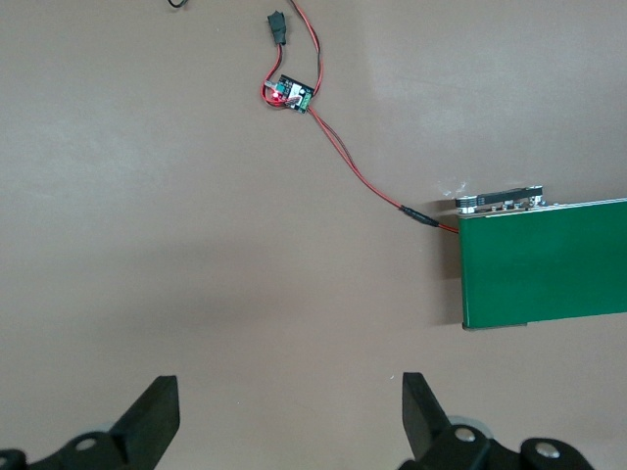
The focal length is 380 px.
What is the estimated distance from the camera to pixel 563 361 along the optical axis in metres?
0.584

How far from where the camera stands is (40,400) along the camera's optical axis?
61.4 centimetres

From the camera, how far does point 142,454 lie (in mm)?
119

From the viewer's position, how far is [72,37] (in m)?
0.509

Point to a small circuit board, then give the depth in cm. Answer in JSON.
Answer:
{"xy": [292, 93], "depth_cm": 50.8}

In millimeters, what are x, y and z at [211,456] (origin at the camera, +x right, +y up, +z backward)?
(-176, -362, -627)

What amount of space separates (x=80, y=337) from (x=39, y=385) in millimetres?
113

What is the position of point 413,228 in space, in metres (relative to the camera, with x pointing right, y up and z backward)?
(0.141, 0.015, -0.550)

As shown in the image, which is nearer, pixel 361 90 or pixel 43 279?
pixel 361 90

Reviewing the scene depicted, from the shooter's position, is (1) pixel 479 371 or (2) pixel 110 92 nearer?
(2) pixel 110 92

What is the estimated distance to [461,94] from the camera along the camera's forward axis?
0.514 m

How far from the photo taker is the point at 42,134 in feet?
1.753

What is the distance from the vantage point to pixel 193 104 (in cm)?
52.3

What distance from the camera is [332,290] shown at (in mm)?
569

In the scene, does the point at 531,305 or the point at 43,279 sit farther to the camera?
the point at 43,279

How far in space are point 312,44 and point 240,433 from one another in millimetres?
601

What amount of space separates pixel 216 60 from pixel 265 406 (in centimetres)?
52.4

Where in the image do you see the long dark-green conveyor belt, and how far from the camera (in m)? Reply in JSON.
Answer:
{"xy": [549, 264], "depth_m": 0.483}

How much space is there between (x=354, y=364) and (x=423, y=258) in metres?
0.197
